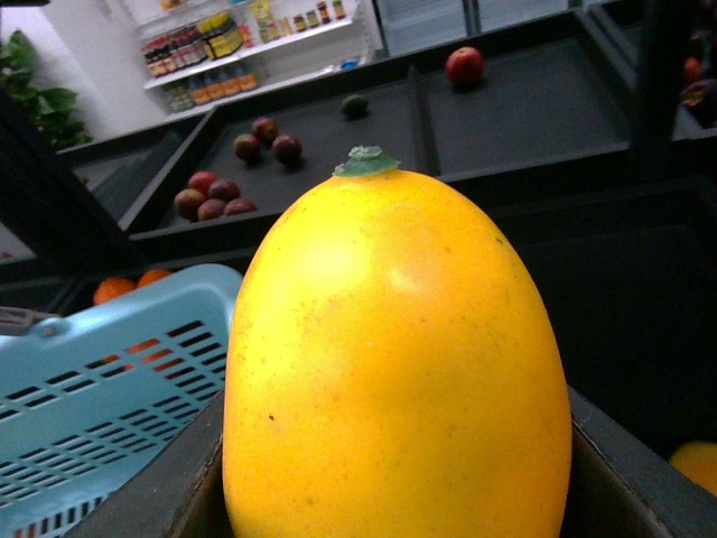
<question>Find how much deeper the small dark green fruit at (353, 107) is than the yellow-orange mango at (391, 346) in this image. [mm]</question>
<answer>1219</answer>
<question>Guess how far the basket at (101, 392) is from the lens. [mm]</question>
<answer>314</answer>
<question>how far behind point (230, 481), depth-wise, is point (651, 122), in mm?</question>
<answer>548</answer>
<question>From the camera, how far is point (387, 189), in mm?</question>
<answer>72</answer>
